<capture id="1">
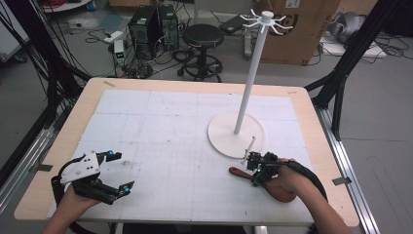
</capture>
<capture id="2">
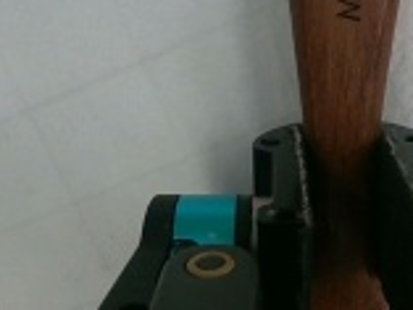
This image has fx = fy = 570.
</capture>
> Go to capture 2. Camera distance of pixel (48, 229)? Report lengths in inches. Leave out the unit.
4.5
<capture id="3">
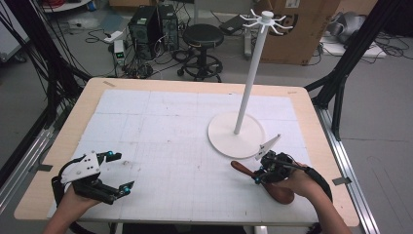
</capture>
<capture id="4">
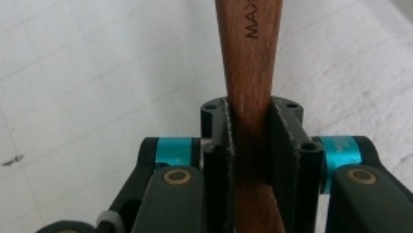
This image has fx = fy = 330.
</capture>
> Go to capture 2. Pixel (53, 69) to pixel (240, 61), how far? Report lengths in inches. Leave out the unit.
1.3
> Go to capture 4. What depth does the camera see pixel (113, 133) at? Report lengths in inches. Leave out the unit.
5.3
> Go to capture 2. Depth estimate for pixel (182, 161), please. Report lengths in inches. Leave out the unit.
4.2
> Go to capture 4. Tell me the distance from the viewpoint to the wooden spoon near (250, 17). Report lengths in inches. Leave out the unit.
3.3
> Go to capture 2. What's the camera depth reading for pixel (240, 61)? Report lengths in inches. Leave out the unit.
4.0
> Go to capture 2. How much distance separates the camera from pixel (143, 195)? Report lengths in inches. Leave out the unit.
4.3
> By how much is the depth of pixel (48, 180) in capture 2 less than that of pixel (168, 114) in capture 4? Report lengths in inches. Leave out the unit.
0.9
